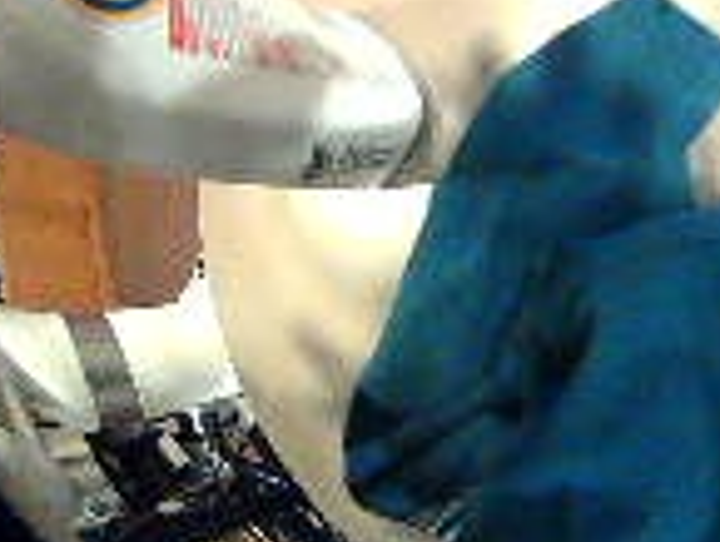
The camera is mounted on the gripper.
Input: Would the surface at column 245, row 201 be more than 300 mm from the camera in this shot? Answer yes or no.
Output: no
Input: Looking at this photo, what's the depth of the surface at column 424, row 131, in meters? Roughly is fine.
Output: It's 0.17 m away.
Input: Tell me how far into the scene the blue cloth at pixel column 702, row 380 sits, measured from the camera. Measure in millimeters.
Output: That's 74 mm.
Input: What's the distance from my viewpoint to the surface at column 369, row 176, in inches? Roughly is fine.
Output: Estimated at 6 in.
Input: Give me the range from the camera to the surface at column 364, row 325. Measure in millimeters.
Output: I'd estimate 211 mm.
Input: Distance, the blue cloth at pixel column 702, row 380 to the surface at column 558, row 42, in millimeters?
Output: The distance is about 114 mm.
